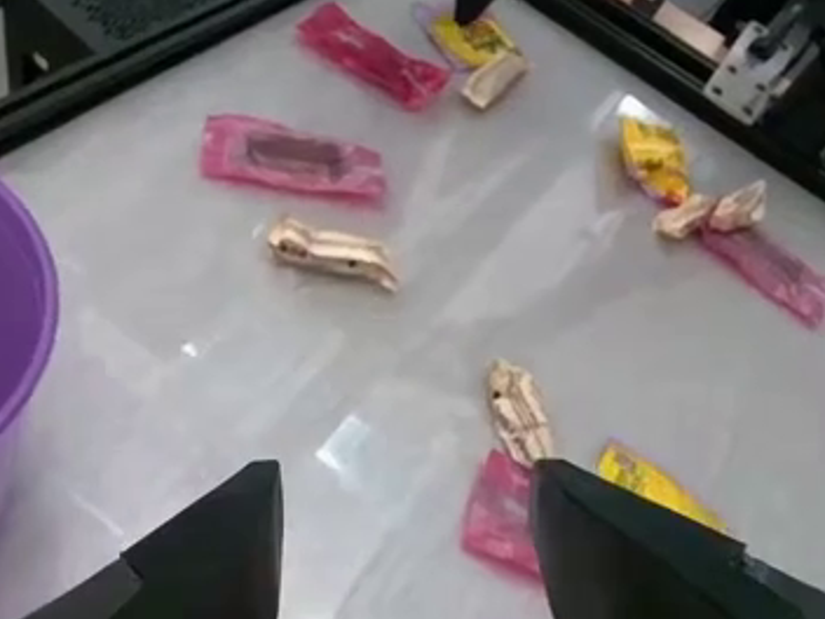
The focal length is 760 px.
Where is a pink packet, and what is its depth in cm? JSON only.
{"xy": [362, 52], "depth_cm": 54.3}
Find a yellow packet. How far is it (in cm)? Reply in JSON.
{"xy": [631, 463], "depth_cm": 40.6}
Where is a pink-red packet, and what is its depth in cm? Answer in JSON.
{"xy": [767, 266], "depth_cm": 55.1}
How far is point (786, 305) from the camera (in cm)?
53.2
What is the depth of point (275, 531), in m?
0.10
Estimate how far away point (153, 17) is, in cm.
95.0
